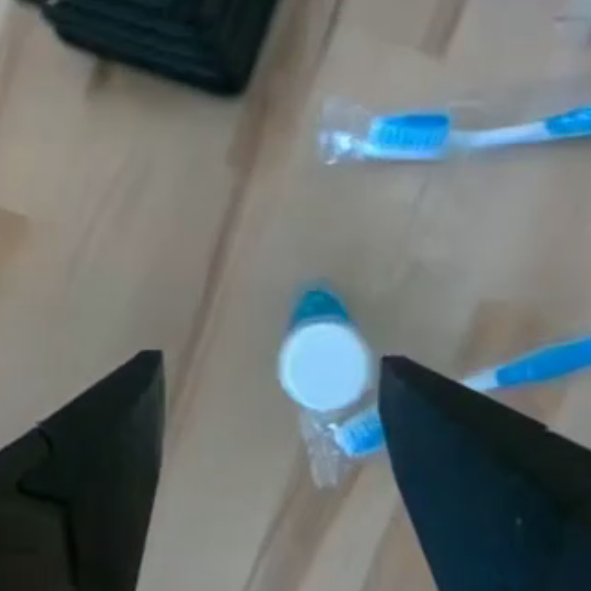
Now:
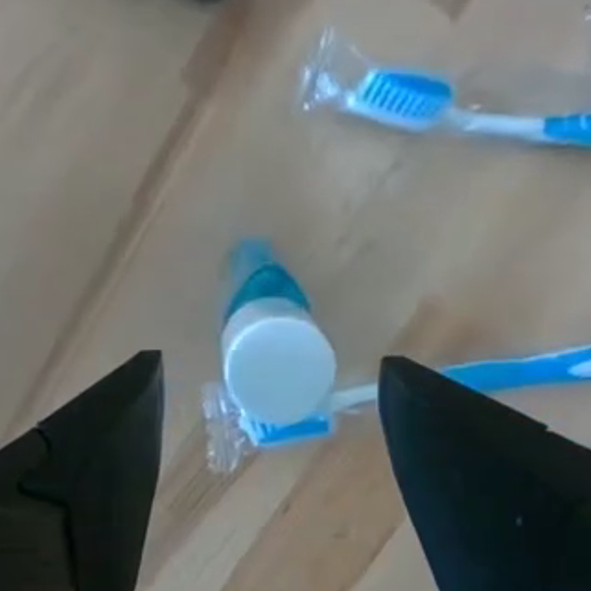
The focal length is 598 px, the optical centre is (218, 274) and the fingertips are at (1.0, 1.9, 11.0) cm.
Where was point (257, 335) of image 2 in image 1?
[302, 343]
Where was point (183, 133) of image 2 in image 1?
[237, 208]
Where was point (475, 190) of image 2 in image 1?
[500, 196]
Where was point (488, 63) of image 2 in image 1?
[484, 87]
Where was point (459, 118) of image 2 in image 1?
[464, 139]
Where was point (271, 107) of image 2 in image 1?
[305, 170]
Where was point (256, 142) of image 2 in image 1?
[298, 201]
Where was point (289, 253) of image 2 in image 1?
[348, 285]
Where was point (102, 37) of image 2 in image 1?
[159, 147]
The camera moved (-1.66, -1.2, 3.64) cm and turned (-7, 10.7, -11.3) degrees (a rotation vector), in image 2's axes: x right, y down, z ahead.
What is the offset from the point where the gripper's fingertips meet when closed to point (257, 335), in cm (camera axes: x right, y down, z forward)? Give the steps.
Same point in image 1: (302, 343)
Lens distortion: small
With the camera's turn undone = (302, 343) rotated by (7, -10.7, 11.3) degrees = (182, 274)
Parallax in x = 182 - 257 = -75 px
Pixels from centre = 182 - 218 = -36 px
Depth = (focal length × move right - pixels from centre × move ahead) / parallax = (598 × (-1.66) - (-36) × 3.64) / (-75) = (-992.68 - (-131.04)) / (-75) = -861.64 / (-75) = 11.5 cm
Right of the camera = (x - centre x) × depth / focal length = (257 - 218) × 11.5 / 598 = 0.8 cm
Down from the camera = (y - centre y) × depth / focal length = (335 - 274) × 11.5 / 598 = 1.2 cm
From the fingertips = (right, down, depth) - fingertips = (0.8, 1.2, 11.5) - (1.0, 1.9, 11.0) = (-0.2, -0.7, 0.5) cm
If I closed now, would that point be between the fingertips? maybe
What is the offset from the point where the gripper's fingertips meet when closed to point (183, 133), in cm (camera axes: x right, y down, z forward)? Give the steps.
Same point in image 1: (237, 208)
Lens distortion: small
With the camera's turn undone = (237, 208) rotated by (7, -10.7, 11.3) degrees = (145, 126)
Parallax in x = 145 - 183 = -38 px
Pixels from centre = 145 - 218 = -73 px
Depth = (focal length × move right - pixels from centre × move ahead) / parallax = (598 × (-1.66) - (-73) × 3.64) / (-38) = (-992.68 - (-265.72)) / (-38) = -726.96 / (-38) = 19.1 cm
Right of the camera = (x - centre x) × depth / focal length = (183 - 218) × 19.1 / 598 = -1.1 cm
Down from the camera = (y - centre y) × depth / focal length = (133 - 274) × 19.1 / 598 = -4.5 cm
From the fingertips = (right, down, depth) - fingertips = (-1.1, -4.5, 19.1) - (1.0, 1.9, 11.0) = (-2.1, -6.4, 8.1) cm
If I closed now, would that point be between the fingertips? no
